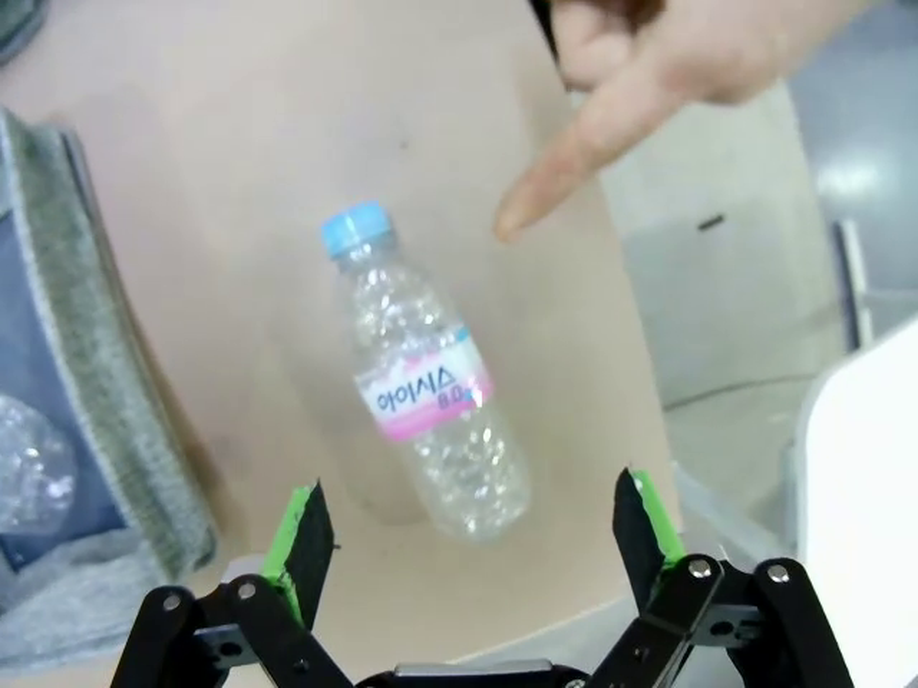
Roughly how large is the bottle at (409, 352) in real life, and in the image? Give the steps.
True span ≈ 16.7 cm
Opposite edges: (340, 214), (500, 533)
Span in the image = √((500 - 340)² + (533 - 214)²) = 357 px
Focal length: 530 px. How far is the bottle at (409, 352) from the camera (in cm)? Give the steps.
Distance from the camera = focal length × true span / span in the image = 530 × 16.7 / 357 = 24.8 cm
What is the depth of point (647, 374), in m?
0.291
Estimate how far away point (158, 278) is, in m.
0.251
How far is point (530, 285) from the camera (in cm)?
27.5
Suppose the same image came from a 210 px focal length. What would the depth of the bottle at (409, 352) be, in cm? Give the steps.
Distance from the camera = focal length × true span / span in the image = 210 × 16.7 / 357 = 9.8 cm
